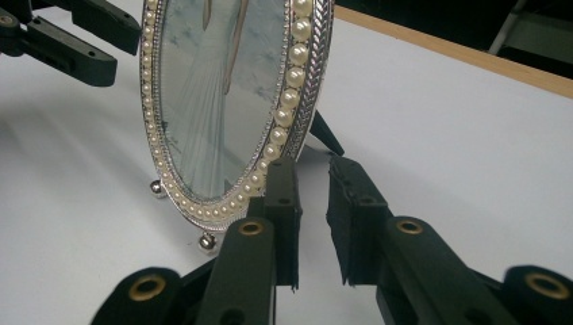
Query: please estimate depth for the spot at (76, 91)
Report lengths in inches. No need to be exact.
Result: 11 inches.
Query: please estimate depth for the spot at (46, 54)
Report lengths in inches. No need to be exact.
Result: 6 inches.
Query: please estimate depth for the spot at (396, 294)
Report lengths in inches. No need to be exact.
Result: 3 inches.
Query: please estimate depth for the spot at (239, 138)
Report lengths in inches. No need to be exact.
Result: 5 inches.
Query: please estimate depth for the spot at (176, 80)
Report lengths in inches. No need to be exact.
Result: 7 inches.
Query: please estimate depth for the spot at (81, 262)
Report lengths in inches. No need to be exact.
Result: 6 inches.
